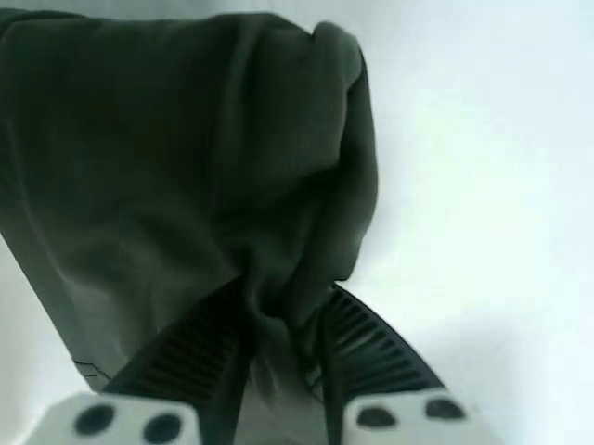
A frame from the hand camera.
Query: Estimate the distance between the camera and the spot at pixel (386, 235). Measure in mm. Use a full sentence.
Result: The spot at pixel (386, 235) lies at roughly 198mm from the camera.
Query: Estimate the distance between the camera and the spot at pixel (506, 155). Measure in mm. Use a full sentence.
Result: The spot at pixel (506, 155) lies at roughly 189mm from the camera.
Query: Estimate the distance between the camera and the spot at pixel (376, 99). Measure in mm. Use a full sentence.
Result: The spot at pixel (376, 99) lies at roughly 176mm from the camera.
